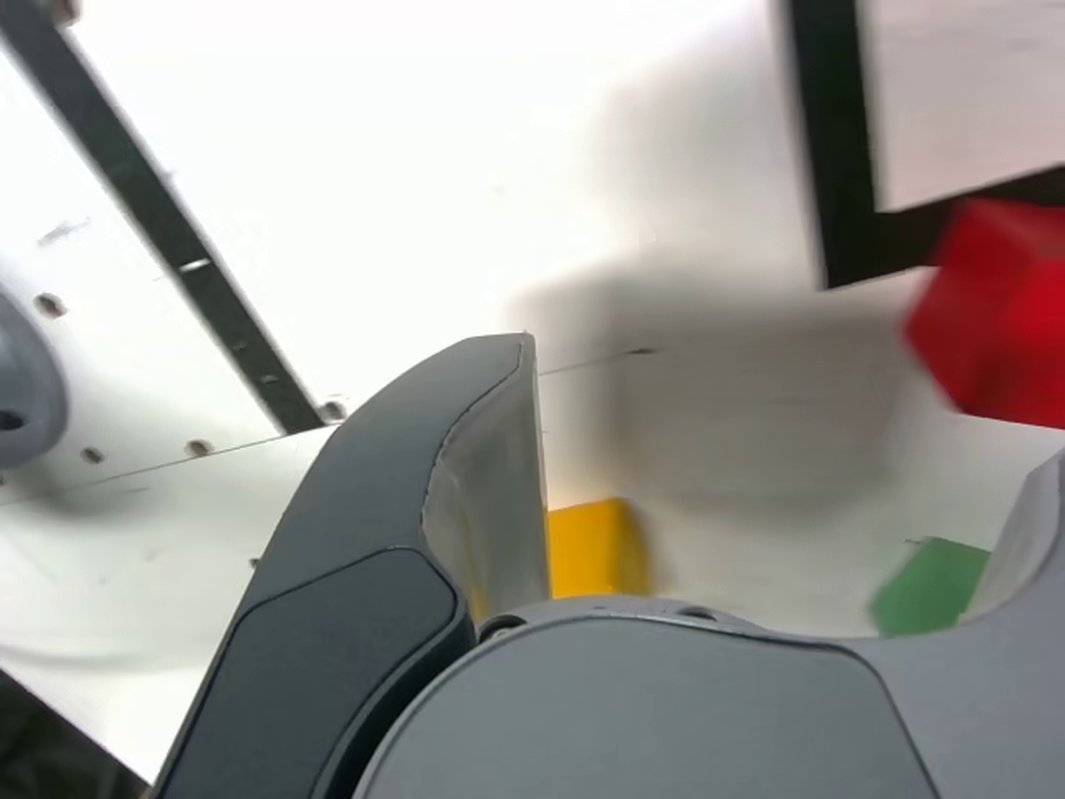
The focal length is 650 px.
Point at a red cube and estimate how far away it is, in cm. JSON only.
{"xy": [985, 328], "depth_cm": 14.6}
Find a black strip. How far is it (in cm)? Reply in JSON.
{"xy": [45, 54], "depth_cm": 17.4}
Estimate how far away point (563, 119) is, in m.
0.166
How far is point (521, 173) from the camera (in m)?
0.175
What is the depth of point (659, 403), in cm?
21.1
